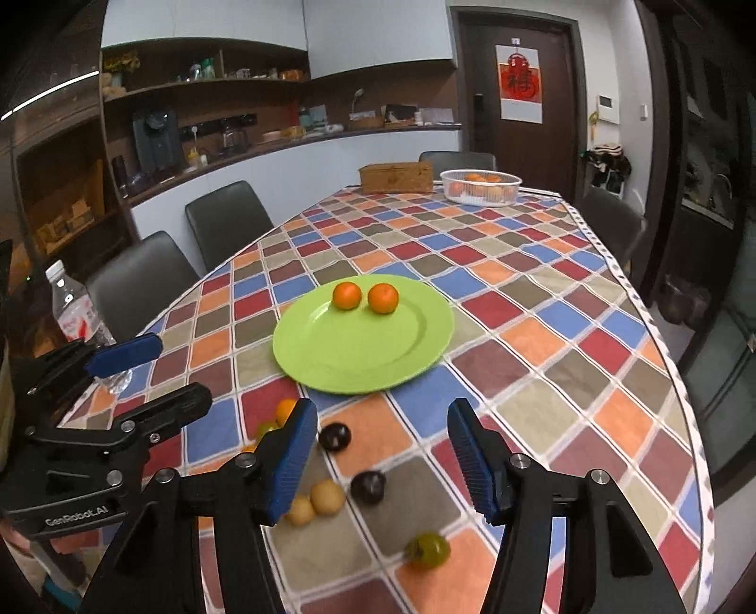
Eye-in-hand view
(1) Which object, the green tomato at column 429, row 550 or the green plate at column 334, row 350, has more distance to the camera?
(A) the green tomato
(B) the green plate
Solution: (B)
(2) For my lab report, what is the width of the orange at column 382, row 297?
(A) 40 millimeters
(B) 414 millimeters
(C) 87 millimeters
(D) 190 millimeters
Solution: (A)
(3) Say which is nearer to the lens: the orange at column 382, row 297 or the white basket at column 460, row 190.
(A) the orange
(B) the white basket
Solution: (A)
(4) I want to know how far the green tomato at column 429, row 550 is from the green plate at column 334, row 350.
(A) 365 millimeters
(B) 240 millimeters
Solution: (B)
